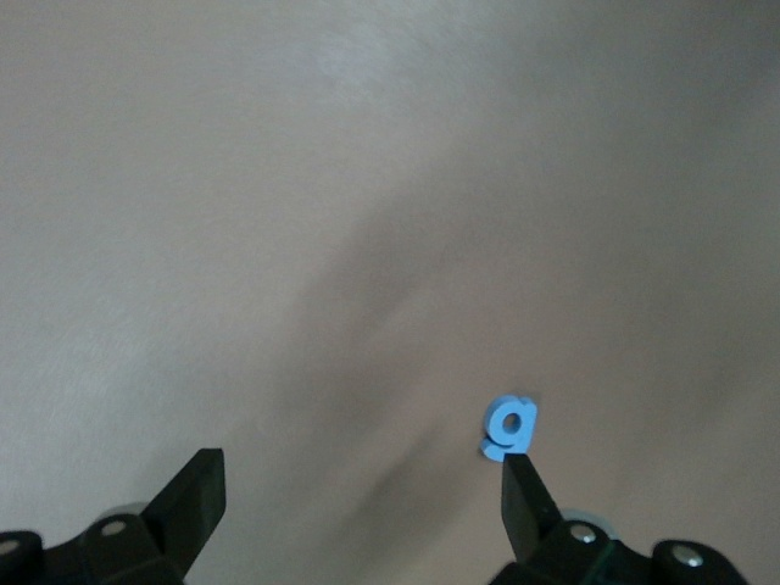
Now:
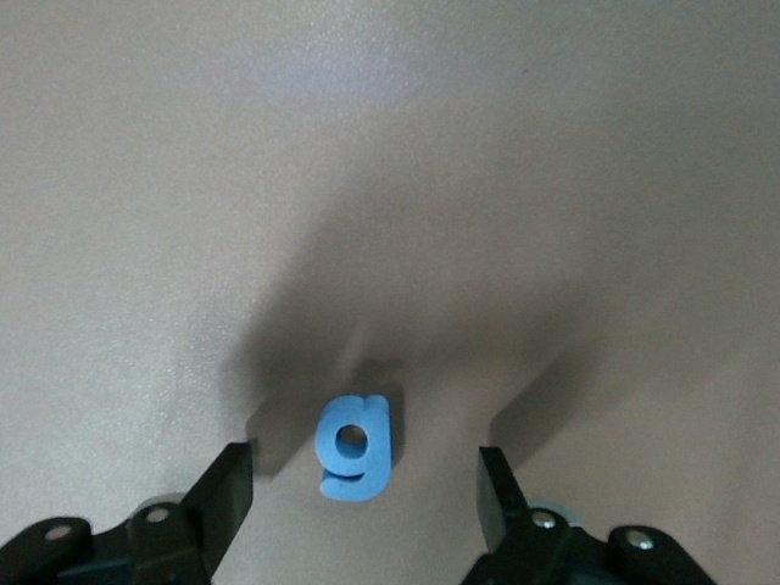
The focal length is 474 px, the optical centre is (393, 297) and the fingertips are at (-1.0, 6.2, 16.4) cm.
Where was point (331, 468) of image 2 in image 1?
[495, 439]
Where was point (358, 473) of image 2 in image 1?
[511, 444]
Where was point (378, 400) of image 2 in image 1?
[527, 400]
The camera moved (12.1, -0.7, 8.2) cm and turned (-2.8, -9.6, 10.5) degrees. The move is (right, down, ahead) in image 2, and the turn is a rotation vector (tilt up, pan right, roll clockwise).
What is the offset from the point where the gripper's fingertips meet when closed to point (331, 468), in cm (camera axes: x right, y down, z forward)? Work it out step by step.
Match in image 1: (495, 439)
Lens distortion: small
Without the rotation = (495, 439) rotated by (2.8, 9.6, -10.5) degrees = (603, 392)
Parallax in x = 603 - 331 = 272 px
Pixels from centre = 603 - 393 = 210 px
Depth = (focal length * move right - pixels from centre * move ahead) / parallax = (474 * 12.1 - 210 * 8.2) / 272 = (5735.4 - 1722) / 272 = 4013.4 / 272 = 14.8 cm
Right of the camera = (x - centre x) * depth / focal length = (331 - 393) * 14.8 / 474 = -1.9 cm
Down from the camera = (y - centre y) * depth / focal length = (468 - 297) * 14.8 / 474 = 5.3 cm
From the fingertips = (right, down, depth) - fingertips = (-1.9, 5.3, 14.8) - (-1.0, 6.2, 16.4) = (-0.9, -0.9, -1.6) cm
Would the fingertips close on that exact spot? maybe
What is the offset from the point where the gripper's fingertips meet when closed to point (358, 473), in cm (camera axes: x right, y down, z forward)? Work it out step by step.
Match in image 1: (511, 444)
Lens distortion: small
Without the rotation = (511, 444) rotated by (2.8, 9.6, -10.5) degrees = (622, 395)
Parallax in x = 622 - 358 = 264 px
Pixels from centre = 622 - 393 = 229 px
Depth = (focal length * move right - pixels from centre * move ahead) / parallax = (474 * 12.1 - 229 * 8.2) / 264 = (5735.4 - 1877.8) / 264 = 3857.6 / 264 = 14.6 cm
Right of the camera = (x - centre x) * depth / focal length = (358 - 393) * 14.6 / 474 = -1.1 cm
Down from the camera = (y - centre y) * depth / focal length = (473 - 297) * 14.6 / 474 = 5.4 cm
From the fingertips = (right, down, depth) - fingertips = (-1.1, 5.4, 14.6) - (-1.0, 6.2, 16.4) = (-0.1, -0.8, -1.8) cm
Would the fingertips close on that exact spot? yes
